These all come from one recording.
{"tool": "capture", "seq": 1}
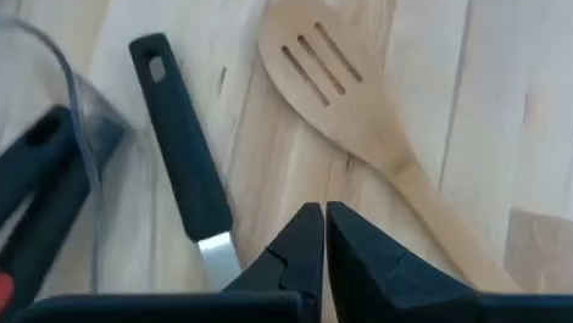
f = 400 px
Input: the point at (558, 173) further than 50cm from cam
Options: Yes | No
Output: No
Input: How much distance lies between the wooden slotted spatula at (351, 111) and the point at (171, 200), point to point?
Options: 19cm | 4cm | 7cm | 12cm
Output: 12cm
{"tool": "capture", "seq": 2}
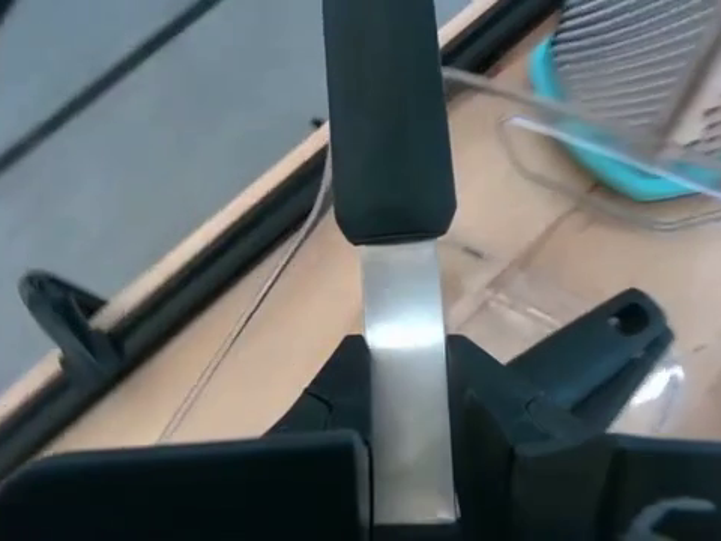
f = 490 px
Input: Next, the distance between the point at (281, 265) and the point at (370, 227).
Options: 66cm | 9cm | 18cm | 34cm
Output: 18cm
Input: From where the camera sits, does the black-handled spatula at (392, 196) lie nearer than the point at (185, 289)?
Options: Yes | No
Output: Yes
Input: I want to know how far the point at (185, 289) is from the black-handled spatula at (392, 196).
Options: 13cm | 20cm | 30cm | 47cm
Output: 20cm
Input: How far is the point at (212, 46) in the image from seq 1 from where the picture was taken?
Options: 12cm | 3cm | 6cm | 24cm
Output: 24cm
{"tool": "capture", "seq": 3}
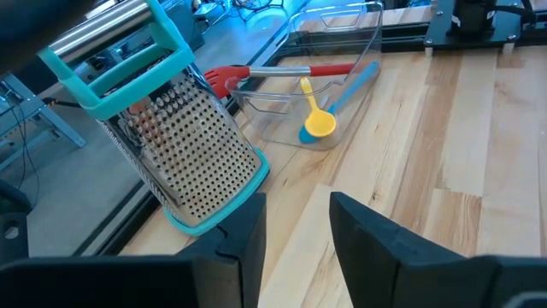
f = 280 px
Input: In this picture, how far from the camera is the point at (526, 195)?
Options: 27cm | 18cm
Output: 27cm
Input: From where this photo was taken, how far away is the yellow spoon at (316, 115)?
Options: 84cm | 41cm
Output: 41cm
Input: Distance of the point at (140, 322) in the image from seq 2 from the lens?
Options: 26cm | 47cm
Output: 26cm
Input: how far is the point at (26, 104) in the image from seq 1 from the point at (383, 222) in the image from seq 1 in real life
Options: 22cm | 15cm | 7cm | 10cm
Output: 22cm
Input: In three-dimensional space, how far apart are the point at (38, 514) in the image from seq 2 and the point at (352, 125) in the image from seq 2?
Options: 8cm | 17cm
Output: 8cm
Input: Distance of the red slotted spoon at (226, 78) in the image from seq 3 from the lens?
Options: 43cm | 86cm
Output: 43cm
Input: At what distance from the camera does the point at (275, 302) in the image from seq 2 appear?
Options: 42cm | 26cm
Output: 26cm
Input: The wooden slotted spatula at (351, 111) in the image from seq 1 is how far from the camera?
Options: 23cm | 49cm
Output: 23cm
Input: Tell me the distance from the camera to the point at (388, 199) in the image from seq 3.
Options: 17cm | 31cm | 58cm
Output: 31cm
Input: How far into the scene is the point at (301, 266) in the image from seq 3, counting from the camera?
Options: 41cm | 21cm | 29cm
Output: 29cm
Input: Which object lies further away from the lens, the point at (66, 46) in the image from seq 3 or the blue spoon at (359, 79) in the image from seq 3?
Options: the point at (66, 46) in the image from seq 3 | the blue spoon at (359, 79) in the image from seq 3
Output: the blue spoon at (359, 79) in the image from seq 3
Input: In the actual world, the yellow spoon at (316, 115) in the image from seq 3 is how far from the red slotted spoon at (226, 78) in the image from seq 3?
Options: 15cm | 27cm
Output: 15cm
